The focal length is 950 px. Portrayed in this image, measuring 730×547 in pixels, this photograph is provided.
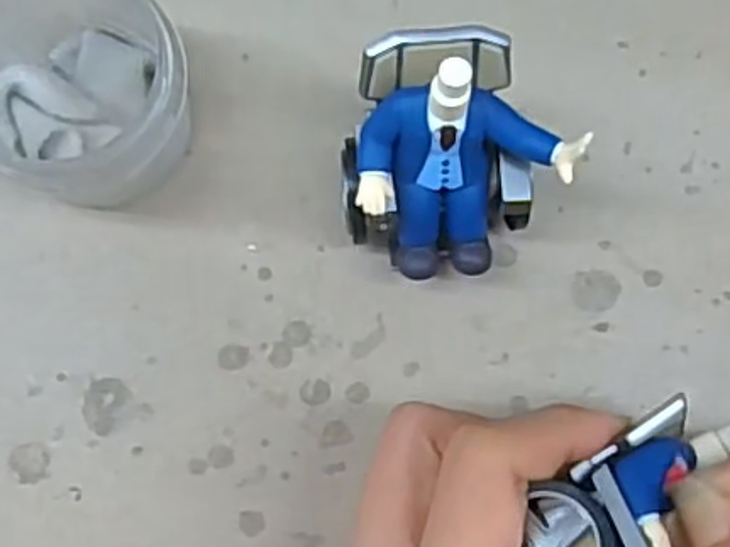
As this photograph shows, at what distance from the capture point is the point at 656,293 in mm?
258

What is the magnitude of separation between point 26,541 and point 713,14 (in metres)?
0.24

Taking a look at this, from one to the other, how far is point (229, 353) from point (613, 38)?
5.51 inches

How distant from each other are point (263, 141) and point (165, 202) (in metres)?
0.03

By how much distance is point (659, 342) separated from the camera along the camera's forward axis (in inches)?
10.08

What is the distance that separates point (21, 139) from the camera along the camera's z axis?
0.24m

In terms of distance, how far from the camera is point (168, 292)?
0.26 meters

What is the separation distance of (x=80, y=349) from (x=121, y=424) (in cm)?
2.2

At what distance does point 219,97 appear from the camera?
0.873 feet

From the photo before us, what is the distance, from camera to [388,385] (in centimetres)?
25.4

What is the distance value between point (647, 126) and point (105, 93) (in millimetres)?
146

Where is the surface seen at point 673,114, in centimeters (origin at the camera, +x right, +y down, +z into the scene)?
(8.8, -4.5, 26.7)

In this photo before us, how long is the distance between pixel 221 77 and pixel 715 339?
0.506 ft

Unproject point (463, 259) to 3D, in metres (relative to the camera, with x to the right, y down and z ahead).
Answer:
(0.026, -0.003, 0.243)

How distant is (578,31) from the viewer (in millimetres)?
271

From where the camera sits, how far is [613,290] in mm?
259

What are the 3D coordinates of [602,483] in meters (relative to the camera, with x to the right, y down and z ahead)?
(0.051, 0.045, 0.200)

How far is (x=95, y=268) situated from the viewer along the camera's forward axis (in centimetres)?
25.7
